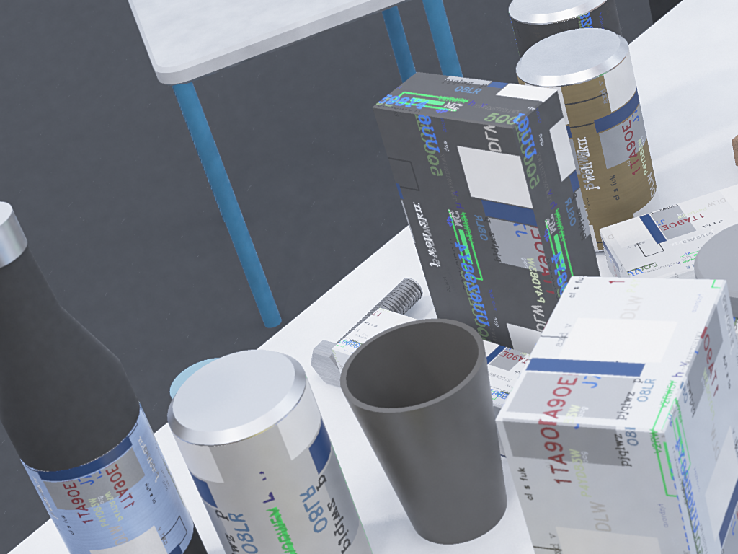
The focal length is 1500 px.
Input: In terms of distance from the camera, by what margin does the can located at (598, 121) exceed the cup located at (435, 435) in centimetres? Use a full sentence.
Output: Behind the cup located at (435, 435), at a greater camera distance, sits the can located at (598, 121), by 16.9 cm.
Input: the depth at the box located at (488, 200) in centimetres? Use a full sentence.
Output: In camera coordinates, the box located at (488, 200) has a depth of 74.6 cm.
Input: For this image, determine the depth of the point at (548, 199). In centimetres, please. Use a full sentence.
Output: The point at (548, 199) lies at roughly 73.6 cm from the camera.
Input: Quick one: depth of the point at (7, 22) in centimetres? Use a full sentence.
Output: From where the picture was taken, the point at (7, 22) is about 391.3 cm away.
